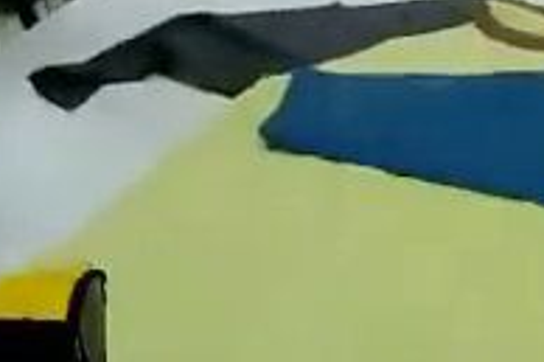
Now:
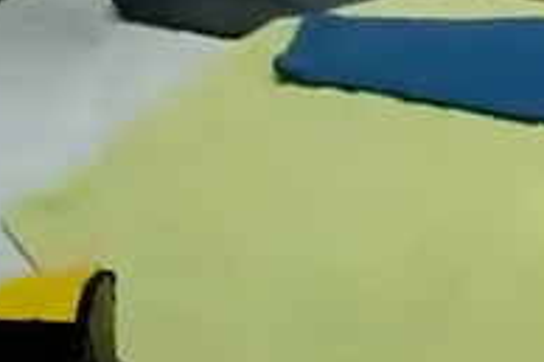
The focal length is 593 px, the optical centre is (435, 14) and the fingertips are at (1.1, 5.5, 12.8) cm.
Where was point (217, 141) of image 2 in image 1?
[208, 215]
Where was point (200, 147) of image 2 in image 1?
[192, 220]
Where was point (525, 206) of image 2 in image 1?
[504, 292]
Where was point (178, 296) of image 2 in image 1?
out of view
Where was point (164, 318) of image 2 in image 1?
out of view
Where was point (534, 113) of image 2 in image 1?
[519, 188]
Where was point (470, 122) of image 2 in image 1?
[456, 197]
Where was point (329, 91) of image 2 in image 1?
[316, 160]
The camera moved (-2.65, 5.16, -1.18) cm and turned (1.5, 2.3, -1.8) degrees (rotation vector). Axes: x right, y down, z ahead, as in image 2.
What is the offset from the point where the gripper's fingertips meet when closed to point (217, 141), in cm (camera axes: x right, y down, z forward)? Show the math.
Match in image 1: (208, 215)
Lens distortion: too large to triangulate
Estimated depth ≈ 33.6 cm
Right of the camera ≈ -13.2 cm
Down from the camera ≈ 7.7 cm
From the fingertips = (right, down, depth) - fingertips = (-13.2, 7.7, 33.6) - (1.1, 5.5, 12.8) = (-14.3, 2.2, 20.8) cm
Between the fingers? no
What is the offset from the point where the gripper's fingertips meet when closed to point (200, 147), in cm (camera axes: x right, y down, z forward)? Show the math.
Match in image 1: (192, 220)
Lens distortion: too large to triangulate
Estimated depth ≈ 33.2 cm
Right of the camera ≈ -14.2 cm
Down from the camera ≈ 8.0 cm
From the fingertips = (right, down, depth) - fingertips = (-14.2, 8.0, 33.2) - (1.1, 5.5, 12.8) = (-15.3, 2.5, 20.4) cm
Between the fingers? no
